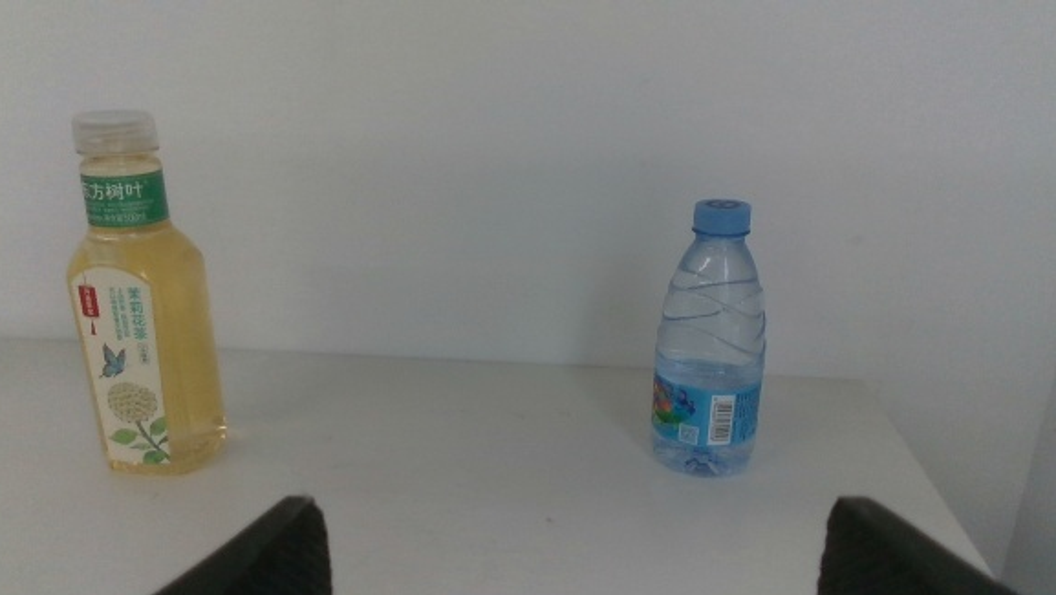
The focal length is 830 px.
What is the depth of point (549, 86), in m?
0.587
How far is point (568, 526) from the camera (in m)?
0.455
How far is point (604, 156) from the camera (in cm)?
60.3
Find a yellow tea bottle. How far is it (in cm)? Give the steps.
Pixel: (140, 302)
Endpoints: (114, 113), (161, 472)
Span in pixels = √((161 − 114)² + (472 − 113)²) = 362 px
Real span ≈ 20.4 cm
Depth = focal length × real span ÷ span in pixels = 830 × 20.4 ÷ 362 = 46.8 cm
